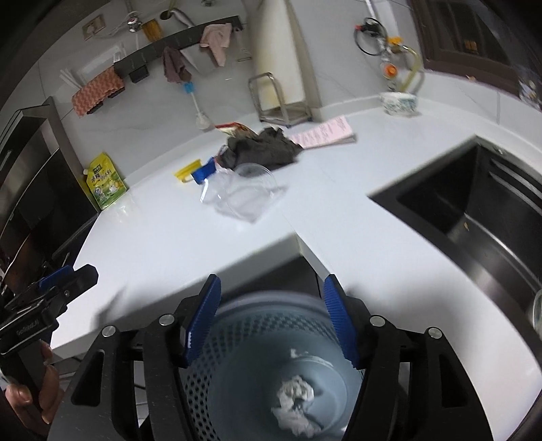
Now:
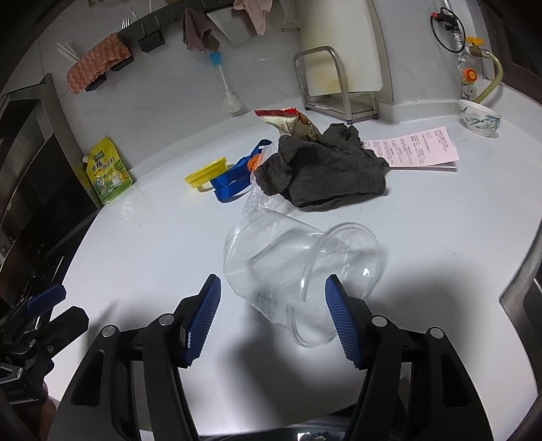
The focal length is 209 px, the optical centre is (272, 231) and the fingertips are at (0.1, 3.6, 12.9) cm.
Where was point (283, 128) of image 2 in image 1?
[231, 134]
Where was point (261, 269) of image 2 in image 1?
[226, 204]
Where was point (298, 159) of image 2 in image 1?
[238, 148]
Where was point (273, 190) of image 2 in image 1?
[227, 166]
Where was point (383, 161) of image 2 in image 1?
[297, 145]
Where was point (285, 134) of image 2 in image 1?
[231, 136]
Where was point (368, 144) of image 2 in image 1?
[290, 137]
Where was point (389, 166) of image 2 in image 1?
[302, 148]
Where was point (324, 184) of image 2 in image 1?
[253, 159]
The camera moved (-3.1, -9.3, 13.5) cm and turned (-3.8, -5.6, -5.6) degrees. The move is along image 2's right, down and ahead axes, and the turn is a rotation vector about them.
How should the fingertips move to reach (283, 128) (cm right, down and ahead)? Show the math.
Same point in image 1: (231, 134)
Lens distortion: too large to triangulate
Depth by eye ≈ 16.9 cm
Right of the camera ≈ 1.0 cm
Down from the camera ≈ -9.1 cm
From the fingertips = (right, down, depth) − fingertips = (1.0, -9.1, 16.9) − (0.1, 3.6, 12.9) = (0.9, -12.7, 4.0) cm
If I closed now, would that point be between the fingertips? no
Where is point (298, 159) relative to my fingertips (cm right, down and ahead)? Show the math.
Same point in image 1: (238, 148)
Lens distortion: too large to triangulate
Depth by eye ≈ 16.1 cm
Right of the camera ≈ 2.2 cm
Down from the camera ≈ -5.8 cm
From the fingertips = (right, down, depth) − fingertips = (2.2, -5.8, 16.1) − (0.1, 3.6, 12.9) = (2.1, -9.4, 3.2) cm
If I closed now, would that point be between the fingertips? no
